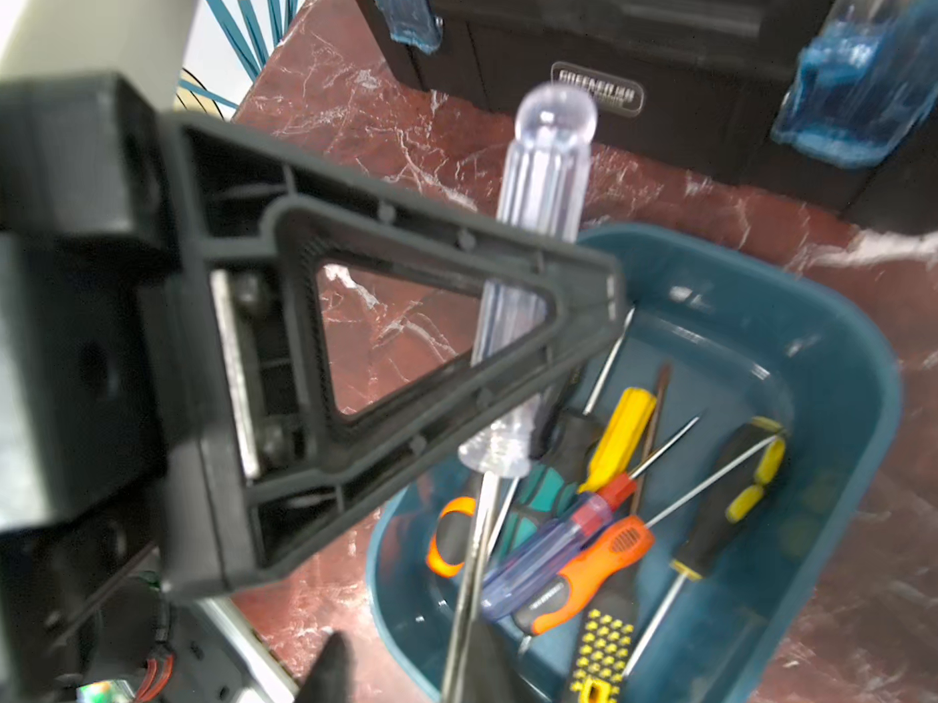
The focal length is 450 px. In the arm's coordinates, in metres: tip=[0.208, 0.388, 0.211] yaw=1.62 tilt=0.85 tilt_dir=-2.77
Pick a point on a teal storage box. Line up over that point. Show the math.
Teal storage box: pixel (858, 424)
Where the gripper would land: (506, 596)
Error right in the image ~ 0.154 m
Error up in the image ~ 0.069 m
Image right, in the arm's axes = (cos(yaw), sin(yaw)) = (cos(1.62), sin(1.62)) = (-0.049, 0.999)
Image up, in the arm's axes = (-sin(yaw), cos(yaw)) = (-0.999, -0.049)
Move = error right * image right + error up * image up = 0.154 * (-0.049, 0.999) + 0.069 * (-0.999, -0.049) = (-0.076, 0.150) m
Target = tip + move = (0.208, 0.388) + (-0.076, 0.150) = (0.132, 0.538) m
Distance to move = sqrt((-0.076)**2 + 0.150**2) = 0.168 m
Lined up before moving (within 0.02 m)? 0.168 >= 0.02, so no
